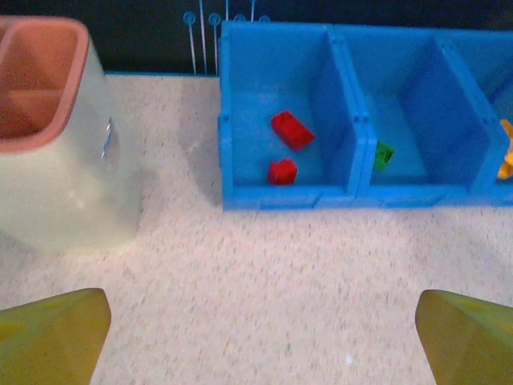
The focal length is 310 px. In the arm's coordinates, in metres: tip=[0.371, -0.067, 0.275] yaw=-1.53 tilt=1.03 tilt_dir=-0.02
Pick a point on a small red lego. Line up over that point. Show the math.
Small red lego: pixel (287, 127)
Going straight down, the gripper lands at: (234, 360)
Offset right in the image ≈ 0.060 m
Offset up in the image ≈ 0.290 m
Image right, in the arm's axes = (cos(yaw), sin(yaw)) = (cos(-1.53), sin(-1.53)) = (0.041, -0.999)
Image up, in the arm's axes = (-sin(yaw), cos(yaw)) = (0.999, 0.041)
Move = offset right × image right + offset up × image up = 0.060 × (0.041, -0.999) + 0.290 × (0.999, 0.041) = (0.292, -0.048) m
New position = tip + move = (0.371, -0.067) + (0.292, -0.048) = (0.663, -0.115) m
Distance to move = √(0.292² + (-0.048)²) = 0.296 m
Lined up before the move (within 0.02 m)? 0.296 ≥ 0.02, so no
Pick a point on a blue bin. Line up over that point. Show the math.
Blue bin: pixel (278, 67)
Going straight down, the gripper lands at: (234, 360)
Offset right in the image ≈ 0.045 m
Offset up in the image ≈ 0.380 m
Image right, in the arm's axes = (cos(yaw), sin(yaw)) = (cos(-1.53), sin(-1.53)) = (0.041, -0.999)
Image up, in the arm's axes = (-sin(yaw), cos(yaw)) = (0.999, 0.041)
Move = offset right × image right + offset up × image up = 0.045 × (0.041, -0.999) + 0.380 × (0.999, 0.041) = (0.381, -0.029) m
New position = tip + move = (0.371, -0.067) + (0.381, -0.029) = (0.752, -0.096) m
Distance to move = √(0.381² + (-0.029)²) = 0.382 m
Lined up before the move (within 0.02 m)? 0.382 ≥ 0.02, so no
